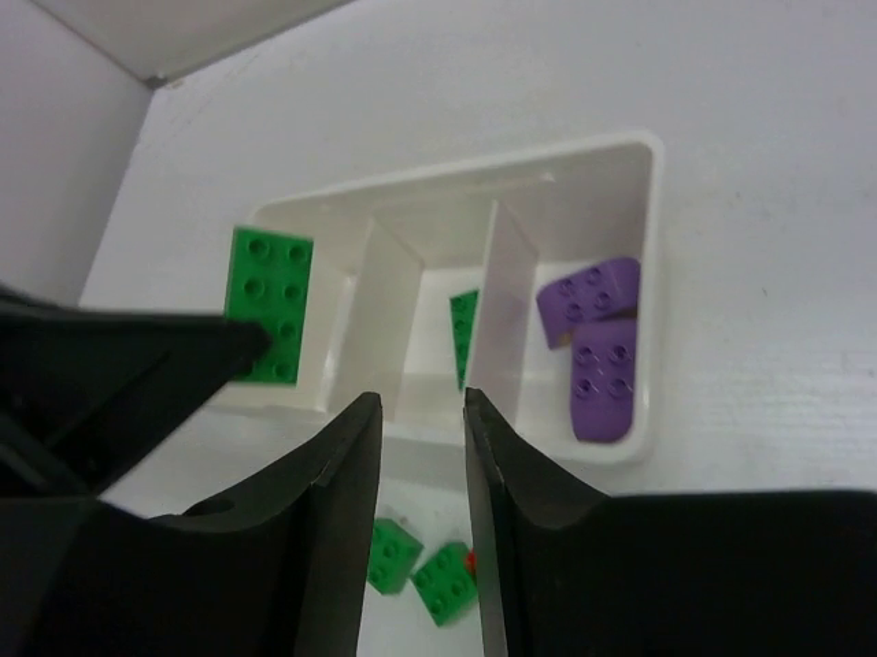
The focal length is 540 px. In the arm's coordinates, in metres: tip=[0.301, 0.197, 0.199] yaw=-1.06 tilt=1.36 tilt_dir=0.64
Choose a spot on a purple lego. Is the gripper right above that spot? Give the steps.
Purple lego: at (600, 290)
Going straight down, the gripper lands at: (601, 489)
Gap right in the picture ≈ 0.022 m
Gap up in the picture ≈ 0.099 m
Picture right, in the arm's axes = (cos(yaw), sin(yaw)) = (cos(-1.06), sin(-1.06)) = (0.489, -0.872)
Picture up, in the arm's axes = (-sin(yaw), cos(yaw)) = (0.872, 0.489)
Move = gap right * picture right + gap up * picture up = 0.022 * (0.489, -0.872) + 0.099 * (0.872, 0.489) = (0.097, 0.029) m
Target = tip + move = (0.301, 0.197) + (0.097, 0.029) = (0.398, 0.226) m
Length of the move = sqrt(0.097^2 + 0.029^2) = 0.101 m
Lined up (within 0.02 m)? 0.101 >= 0.02, so no
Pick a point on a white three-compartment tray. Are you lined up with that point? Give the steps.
White three-compartment tray: at (503, 225)
Going straight down, the gripper lands at: (601, 489)
Gap right in the picture ≈ -0.016 m
Gap up in the picture ≈ 0.134 m
Picture right, in the arm's axes = (cos(yaw), sin(yaw)) = (cos(-1.06), sin(-1.06)) = (0.489, -0.872)
Picture up, in the arm's axes = (-sin(yaw), cos(yaw)) = (0.872, 0.489)
Move = gap right * picture right + gap up * picture up = -0.016 * (0.489, -0.872) + 0.134 * (0.872, 0.489) = (0.109, 0.079) m
Target = tip + move = (0.301, 0.197) + (0.109, 0.079) = (0.410, 0.276) m
Length of the move = sqrt(0.109^2 + 0.079^2) = 0.135 m
Lined up (within 0.02 m)? 0.135 >= 0.02, so no
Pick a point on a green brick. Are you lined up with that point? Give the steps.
Green brick: at (269, 270)
Going straight down, the gripper lands at: (601, 489)
Gap right in the picture ≈ -0.073 m
Gap up in the picture ≈ 0.068 m
Picture right, in the arm's axes = (cos(yaw), sin(yaw)) = (cos(-1.06), sin(-1.06)) = (0.489, -0.872)
Picture up, in the arm's axes = (-sin(yaw), cos(yaw)) = (0.872, 0.489)
Move = gap right * picture right + gap up * picture up = -0.073 * (0.489, -0.872) + 0.068 * (0.872, 0.489) = (0.024, 0.097) m
Target = tip + move = (0.301, 0.197) + (0.024, 0.097) = (0.325, 0.294) m
Length of the move = sqrt(0.024^2 + 0.097^2) = 0.100 m
Lined up (within 0.02 m)? 0.100 >= 0.02, so no
